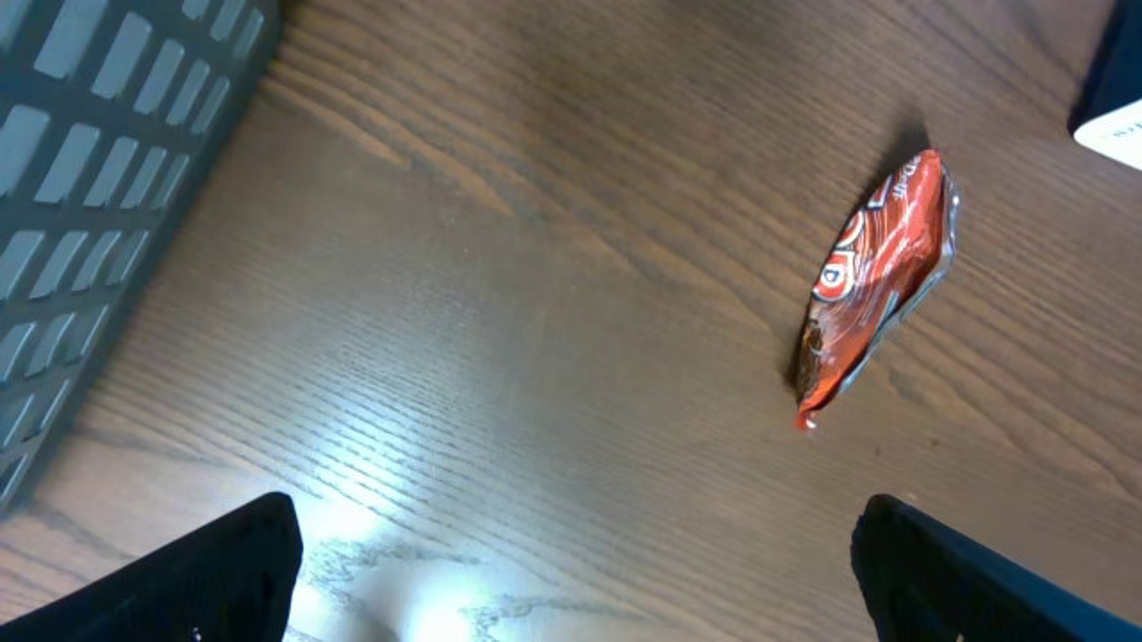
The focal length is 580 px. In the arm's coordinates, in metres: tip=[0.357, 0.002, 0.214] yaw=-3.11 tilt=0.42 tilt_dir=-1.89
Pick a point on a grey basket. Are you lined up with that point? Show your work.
Grey basket: at (129, 72)
Going straight down, the gripper lands at: (511, 356)
Offset right in the picture ≈ -0.126 m
Offset up in the picture ≈ 0.106 m
Picture right, in the arm's axes = (cos(yaw), sin(yaw)) = (cos(-3.11), sin(-3.11)) = (-1.000, -0.032)
Picture up, in the arm's axes = (-sin(yaw), cos(yaw)) = (0.032, -1.000)
Move = offset right × picture right + offset up × picture up = -0.126 × (-1.000, -0.032) + 0.106 × (0.032, -1.000) = (0.129, -0.102) m
Target = tip + move = (0.357, 0.002) + (0.129, -0.102) = (0.486, -0.100) m
Distance to move = √(0.129² + (-0.102)²) = 0.164 m
Lined up (within 0.02 m)? 0.164 ≥ 0.02, so no
